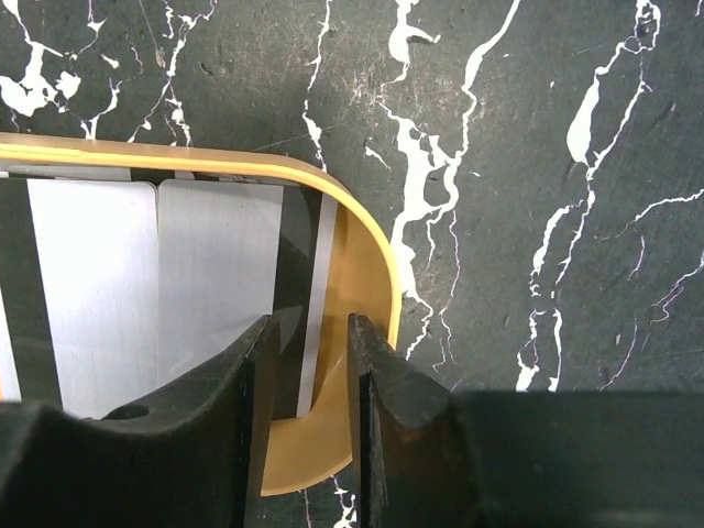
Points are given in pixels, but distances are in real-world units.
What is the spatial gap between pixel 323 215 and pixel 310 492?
0.410 ft

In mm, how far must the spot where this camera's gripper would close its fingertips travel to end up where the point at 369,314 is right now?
19

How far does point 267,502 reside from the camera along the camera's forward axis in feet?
0.660

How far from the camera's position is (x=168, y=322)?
5.83 inches

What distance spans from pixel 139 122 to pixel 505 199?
0.415 ft

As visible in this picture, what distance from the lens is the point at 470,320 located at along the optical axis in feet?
0.605

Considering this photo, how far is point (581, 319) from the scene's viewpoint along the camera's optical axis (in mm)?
190

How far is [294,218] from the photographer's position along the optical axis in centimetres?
14.7

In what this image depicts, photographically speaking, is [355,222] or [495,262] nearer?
[355,222]

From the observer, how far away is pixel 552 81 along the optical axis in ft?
0.528

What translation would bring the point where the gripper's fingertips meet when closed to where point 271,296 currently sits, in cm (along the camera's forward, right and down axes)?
(0.5, -1.3, -0.9)

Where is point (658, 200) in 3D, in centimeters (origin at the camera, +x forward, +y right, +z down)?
(17.8, 11.2, -2.3)

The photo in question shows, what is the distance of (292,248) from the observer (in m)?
0.150

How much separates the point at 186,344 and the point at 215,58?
3.58 inches

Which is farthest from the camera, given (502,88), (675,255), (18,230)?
(675,255)

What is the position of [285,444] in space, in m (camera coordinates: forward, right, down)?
(0.163, -0.023, 0.063)

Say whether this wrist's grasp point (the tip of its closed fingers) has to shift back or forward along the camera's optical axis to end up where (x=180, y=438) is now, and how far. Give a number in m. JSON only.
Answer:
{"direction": "back", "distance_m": 0.096}

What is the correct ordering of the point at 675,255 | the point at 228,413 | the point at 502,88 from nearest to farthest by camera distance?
the point at 228,413 → the point at 502,88 → the point at 675,255

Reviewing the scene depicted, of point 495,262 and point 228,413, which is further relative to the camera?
point 495,262

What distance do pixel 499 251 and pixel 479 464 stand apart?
0.154m

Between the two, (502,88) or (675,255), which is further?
(675,255)

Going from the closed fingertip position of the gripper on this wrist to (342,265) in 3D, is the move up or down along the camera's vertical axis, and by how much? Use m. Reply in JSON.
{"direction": "up", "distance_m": 0.019}

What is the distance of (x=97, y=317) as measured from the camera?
0.143 metres

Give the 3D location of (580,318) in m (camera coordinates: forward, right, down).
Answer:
(0.189, 0.089, 0.021)

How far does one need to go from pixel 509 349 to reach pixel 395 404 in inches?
5.01

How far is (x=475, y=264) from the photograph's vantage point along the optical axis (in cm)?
17.8
